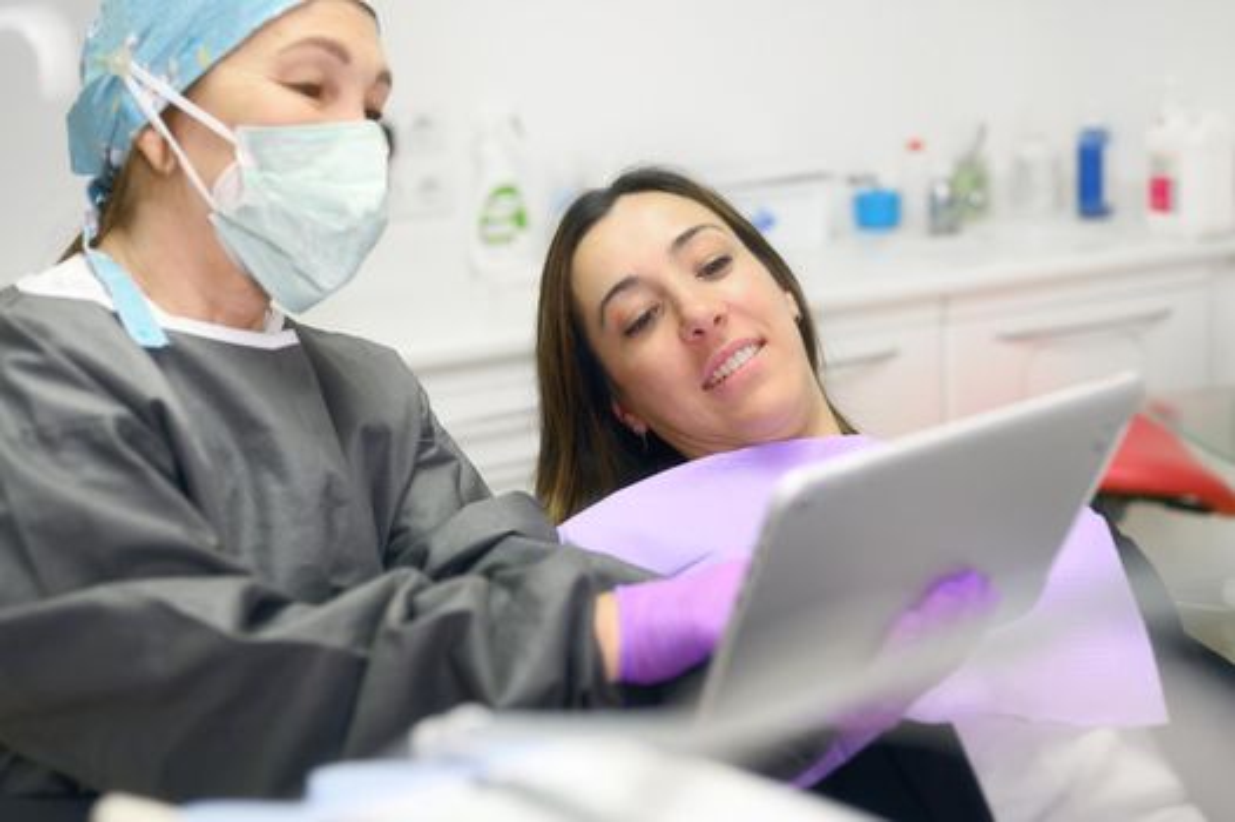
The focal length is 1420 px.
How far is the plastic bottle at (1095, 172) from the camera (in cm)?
318.2
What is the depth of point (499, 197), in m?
2.78
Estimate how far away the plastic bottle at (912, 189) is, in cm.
319.9
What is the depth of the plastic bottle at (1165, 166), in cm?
299.2
